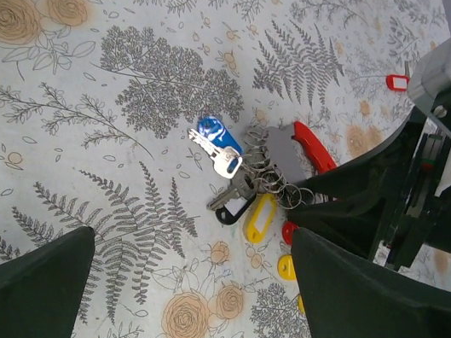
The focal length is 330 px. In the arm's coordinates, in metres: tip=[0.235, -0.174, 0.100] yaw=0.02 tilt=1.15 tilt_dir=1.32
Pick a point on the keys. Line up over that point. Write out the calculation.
Keys: at (216, 151)
Where the gripper would land: (122, 240)
Gap right in the image ≈ 0.077 m
Gap up in the image ≈ 0.076 m
Image right, in the arm's axes = (cos(yaw), sin(yaw)) = (cos(0.02), sin(0.02)) = (1.000, 0.020)
Image up, in the arm's axes = (-sin(yaw), cos(yaw)) = (-0.020, 1.000)
Move = gap right × image right + gap up × image up = 0.077 × (1.000, 0.020) + 0.076 × (-0.020, 1.000) = (0.075, 0.078) m
Goal = tip + move = (0.235, -0.174) + (0.075, 0.078) = (0.310, -0.096) m
Distance to move = √(0.075² + 0.078²) = 0.108 m
Lined up already (within 0.02 m)? 0.108 ≥ 0.02, so no
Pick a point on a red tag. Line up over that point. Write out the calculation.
Red tag: at (396, 82)
Where the gripper would land: (122, 240)
Gap right in the image ≈ 0.377 m
Gap up in the image ≈ 0.228 m
Image right, in the arm's axes = (cos(yaw), sin(yaw)) = (cos(0.02), sin(0.02)) = (1.000, 0.020)
Image up, in the arm's axes = (-sin(yaw), cos(yaw)) = (-0.020, 1.000)
Move = gap right × image right + gap up × image up = 0.377 × (1.000, 0.020) + 0.228 × (-0.020, 1.000) = (0.372, 0.236) m
Goal = tip + move = (0.235, -0.174) + (0.372, 0.236) = (0.607, 0.062) m
Distance to move = √(0.372² + 0.236²) = 0.441 m
Lined up already (within 0.02 m)? 0.441 ≥ 0.02, so no
